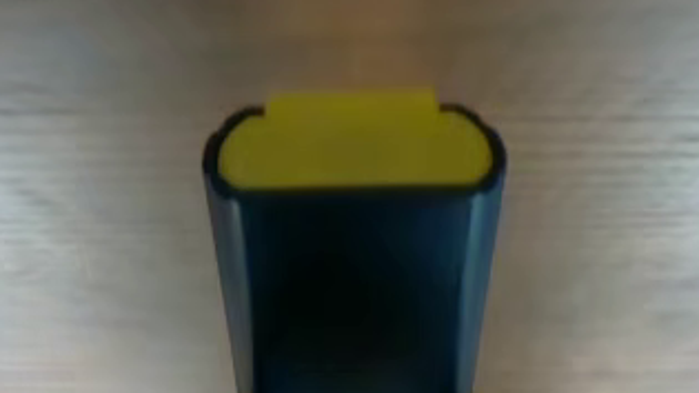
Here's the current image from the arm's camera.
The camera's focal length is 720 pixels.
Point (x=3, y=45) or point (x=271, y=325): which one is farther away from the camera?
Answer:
point (x=3, y=45)
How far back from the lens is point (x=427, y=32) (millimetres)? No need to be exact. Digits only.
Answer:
95
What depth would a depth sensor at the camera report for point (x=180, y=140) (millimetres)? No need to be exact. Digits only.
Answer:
106
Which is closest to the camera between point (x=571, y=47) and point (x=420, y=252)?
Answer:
point (x=420, y=252)
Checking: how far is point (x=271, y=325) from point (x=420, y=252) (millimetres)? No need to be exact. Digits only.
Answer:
16
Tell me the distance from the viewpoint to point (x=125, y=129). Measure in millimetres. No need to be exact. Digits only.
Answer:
105
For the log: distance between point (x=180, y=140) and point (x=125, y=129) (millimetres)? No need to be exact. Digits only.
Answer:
8
